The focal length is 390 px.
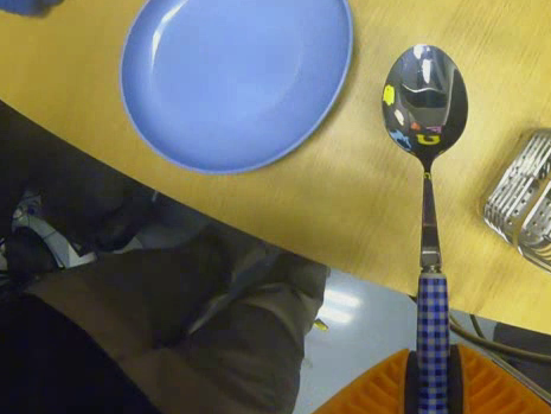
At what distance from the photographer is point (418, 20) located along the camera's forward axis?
0.27 meters

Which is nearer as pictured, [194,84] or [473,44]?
[473,44]

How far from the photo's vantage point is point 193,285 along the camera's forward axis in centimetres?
73.3

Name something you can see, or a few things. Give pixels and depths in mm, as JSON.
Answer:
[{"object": "polished steel spoon", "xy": [427, 152], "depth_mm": 162}, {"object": "round blue plate", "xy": [237, 57], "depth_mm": 308}, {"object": "round wooden table", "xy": [521, 10], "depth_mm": 240}]

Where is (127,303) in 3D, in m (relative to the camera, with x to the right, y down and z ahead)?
(-0.226, 0.149, 0.519)

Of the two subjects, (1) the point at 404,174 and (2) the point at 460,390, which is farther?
(1) the point at 404,174

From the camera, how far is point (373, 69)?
0.29 m

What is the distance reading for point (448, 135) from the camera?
6.13 inches

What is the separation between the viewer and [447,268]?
0.31m

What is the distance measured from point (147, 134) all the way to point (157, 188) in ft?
0.20

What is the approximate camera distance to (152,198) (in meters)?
0.89

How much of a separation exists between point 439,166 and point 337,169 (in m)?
0.08

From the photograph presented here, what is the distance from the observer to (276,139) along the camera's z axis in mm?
305

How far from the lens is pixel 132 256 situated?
636 millimetres

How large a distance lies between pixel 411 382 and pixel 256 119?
0.26 meters

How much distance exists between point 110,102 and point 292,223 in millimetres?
231

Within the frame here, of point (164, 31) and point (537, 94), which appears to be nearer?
point (537, 94)

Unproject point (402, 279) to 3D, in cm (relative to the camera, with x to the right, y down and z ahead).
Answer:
(10.9, 7.4, 32.4)
